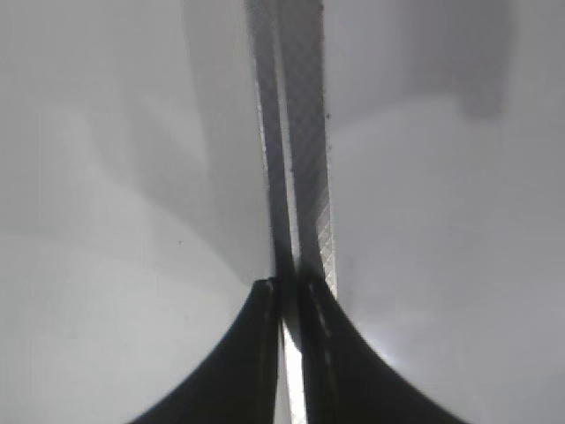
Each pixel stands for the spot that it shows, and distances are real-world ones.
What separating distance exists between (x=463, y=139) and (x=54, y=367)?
0.443 ft

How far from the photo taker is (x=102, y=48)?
104 millimetres

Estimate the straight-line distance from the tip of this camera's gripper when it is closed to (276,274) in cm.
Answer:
1.5

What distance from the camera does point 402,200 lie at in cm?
11.8

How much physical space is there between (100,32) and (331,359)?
3.50 inches

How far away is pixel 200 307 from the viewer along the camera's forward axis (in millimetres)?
128

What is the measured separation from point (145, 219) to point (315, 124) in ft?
0.172

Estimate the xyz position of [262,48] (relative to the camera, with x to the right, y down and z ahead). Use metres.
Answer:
(-0.005, -0.035, 0.103)

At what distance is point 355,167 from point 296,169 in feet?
0.051

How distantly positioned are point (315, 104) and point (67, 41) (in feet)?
0.199

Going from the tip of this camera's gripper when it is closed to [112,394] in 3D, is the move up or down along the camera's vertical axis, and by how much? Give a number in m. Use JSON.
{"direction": "down", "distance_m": 0.026}

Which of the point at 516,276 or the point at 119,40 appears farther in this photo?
the point at 516,276

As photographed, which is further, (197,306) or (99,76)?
(197,306)

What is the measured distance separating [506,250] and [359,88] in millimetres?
63

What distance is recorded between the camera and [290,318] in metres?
0.126

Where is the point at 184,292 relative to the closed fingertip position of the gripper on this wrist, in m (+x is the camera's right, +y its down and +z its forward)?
(-0.031, -0.008, 0.006)

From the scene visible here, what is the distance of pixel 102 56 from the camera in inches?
4.12

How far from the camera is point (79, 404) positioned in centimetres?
13.8

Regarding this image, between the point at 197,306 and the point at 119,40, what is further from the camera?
the point at 197,306

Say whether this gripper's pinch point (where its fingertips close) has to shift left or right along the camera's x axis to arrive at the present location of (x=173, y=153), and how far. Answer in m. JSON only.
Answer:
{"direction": "left", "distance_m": 0.031}

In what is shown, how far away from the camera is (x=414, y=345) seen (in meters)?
0.133

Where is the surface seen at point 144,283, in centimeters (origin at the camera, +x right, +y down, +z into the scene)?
(-4.0, 2.5, 12.5)

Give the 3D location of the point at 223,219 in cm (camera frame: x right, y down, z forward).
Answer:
(-1.6, 0.6, 11.9)

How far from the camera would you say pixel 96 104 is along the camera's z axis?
10.8 cm

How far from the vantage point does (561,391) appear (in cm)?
14.0
